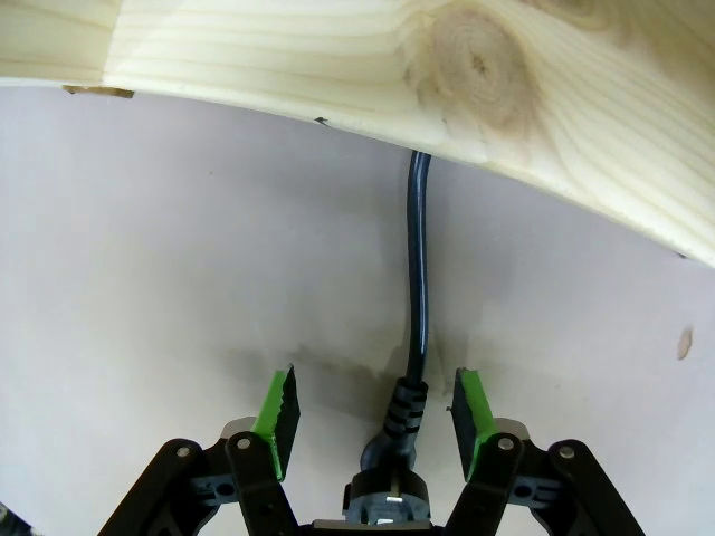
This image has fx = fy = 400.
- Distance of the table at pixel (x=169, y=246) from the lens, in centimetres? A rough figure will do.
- 16 cm.
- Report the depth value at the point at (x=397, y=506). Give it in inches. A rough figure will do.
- 5 in.
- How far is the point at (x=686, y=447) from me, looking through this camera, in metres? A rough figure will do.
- 0.16 m.
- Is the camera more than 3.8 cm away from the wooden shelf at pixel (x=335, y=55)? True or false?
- True.
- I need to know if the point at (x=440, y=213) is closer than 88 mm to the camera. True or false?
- False.
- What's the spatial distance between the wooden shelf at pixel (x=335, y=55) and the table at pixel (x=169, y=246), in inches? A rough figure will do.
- 5 in.
